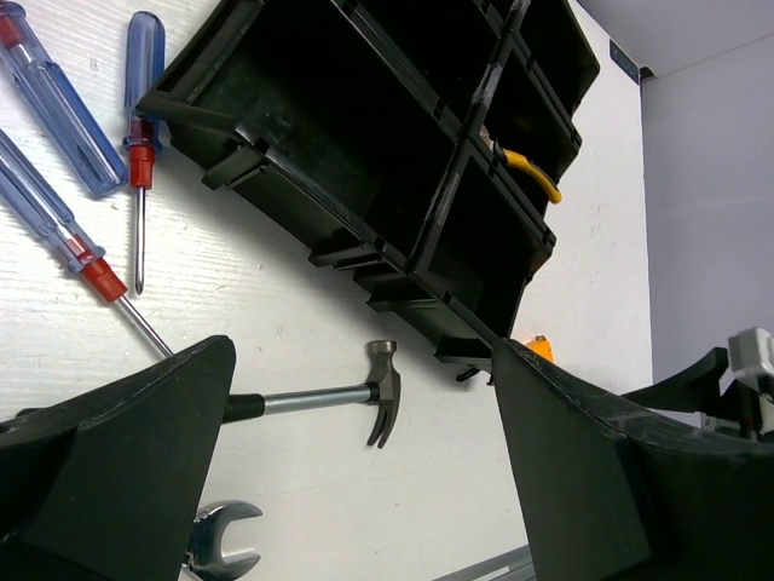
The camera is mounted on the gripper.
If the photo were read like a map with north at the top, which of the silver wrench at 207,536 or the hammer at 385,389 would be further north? The hammer
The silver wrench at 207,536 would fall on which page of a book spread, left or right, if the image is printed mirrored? Right
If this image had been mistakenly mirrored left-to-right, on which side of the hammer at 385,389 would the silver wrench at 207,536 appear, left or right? Right
